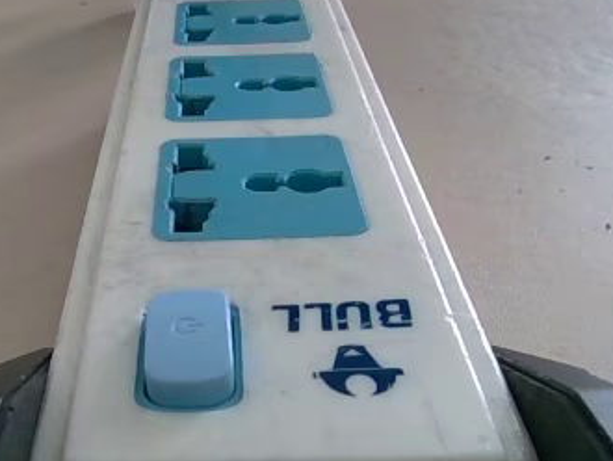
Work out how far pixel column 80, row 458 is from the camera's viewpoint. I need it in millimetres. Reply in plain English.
73 millimetres from the camera.
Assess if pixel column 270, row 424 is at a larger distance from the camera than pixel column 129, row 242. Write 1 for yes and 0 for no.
0
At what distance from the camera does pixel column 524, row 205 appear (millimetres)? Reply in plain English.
It's roughly 186 millimetres from the lens.
